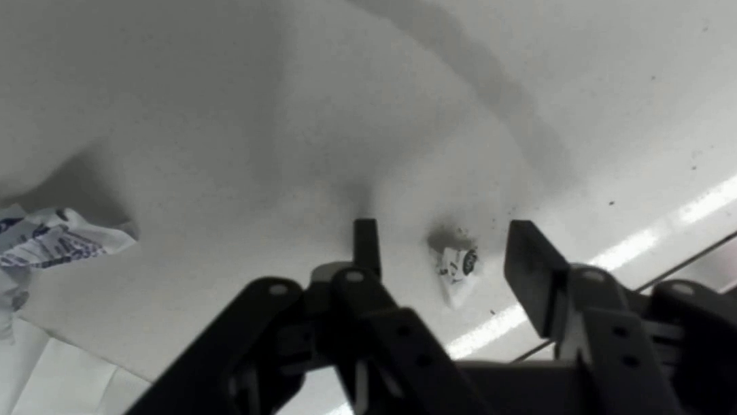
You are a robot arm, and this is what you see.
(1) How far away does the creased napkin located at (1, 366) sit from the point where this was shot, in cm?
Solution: Roughly 17.2 centimeters.
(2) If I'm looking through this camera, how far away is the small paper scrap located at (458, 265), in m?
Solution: Estimated at 0.180 meters.
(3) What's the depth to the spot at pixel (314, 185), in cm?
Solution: Looks like 17.2 centimeters.
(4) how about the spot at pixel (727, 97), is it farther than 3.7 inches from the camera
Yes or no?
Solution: yes
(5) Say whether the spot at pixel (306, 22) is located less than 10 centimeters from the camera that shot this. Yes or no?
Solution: no
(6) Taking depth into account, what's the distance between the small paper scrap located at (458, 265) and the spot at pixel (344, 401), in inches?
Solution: 2.6 inches or so.
